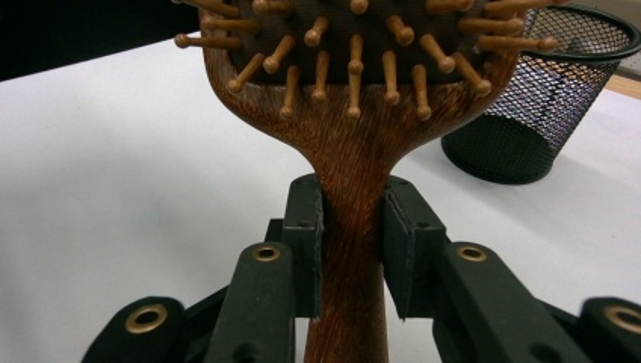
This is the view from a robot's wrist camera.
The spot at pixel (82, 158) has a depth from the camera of 27 cm.
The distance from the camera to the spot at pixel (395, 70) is 7 cm.
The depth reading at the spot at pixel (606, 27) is 20 cm.
